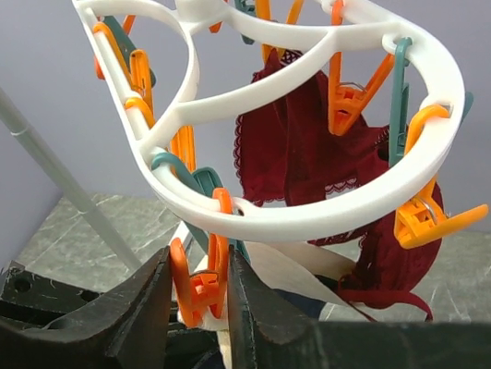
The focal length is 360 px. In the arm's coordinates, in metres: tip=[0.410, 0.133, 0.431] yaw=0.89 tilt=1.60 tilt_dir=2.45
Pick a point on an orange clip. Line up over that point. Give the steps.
Orange clip: at (421, 224)
Where the gripper would land: (199, 257)
Offset right in the picture ≈ 0.088 m
Offset up in the picture ≈ 0.007 m
Picture right, in the arm's axes = (cos(yaw), sin(yaw)) = (cos(0.89), sin(0.89)) = (0.629, 0.777)
Picture up, in the arm's axes = (-sin(yaw), cos(yaw)) = (-0.777, 0.629)
Move = offset right × picture right + offset up × picture up = 0.088 × (0.629, 0.777) + 0.007 × (-0.777, 0.629) = (0.050, 0.073) m
Goal = tip + move = (0.410, 0.133) + (0.050, 0.073) = (0.460, 0.206) m
Distance to move = √(0.050² + 0.073²) = 0.088 m
Lined up already (within 0.02 m)? 0.088 ≥ 0.02, so no
